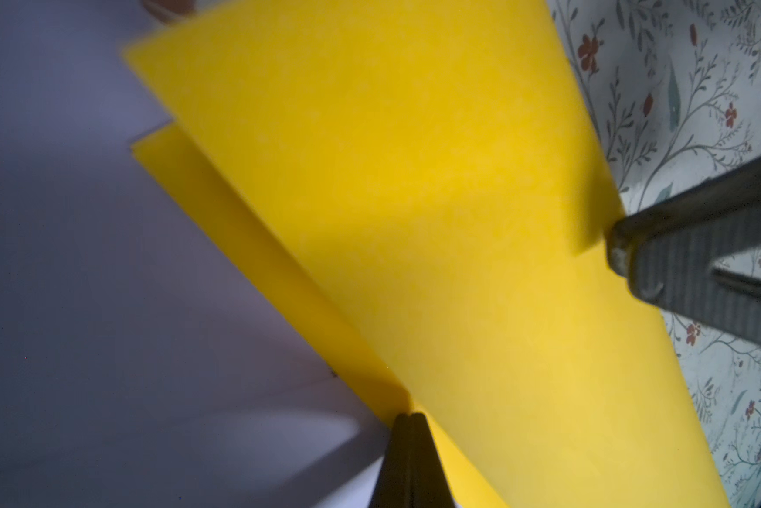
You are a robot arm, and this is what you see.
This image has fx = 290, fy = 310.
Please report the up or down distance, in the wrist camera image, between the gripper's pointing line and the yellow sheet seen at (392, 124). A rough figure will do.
0.08 m up
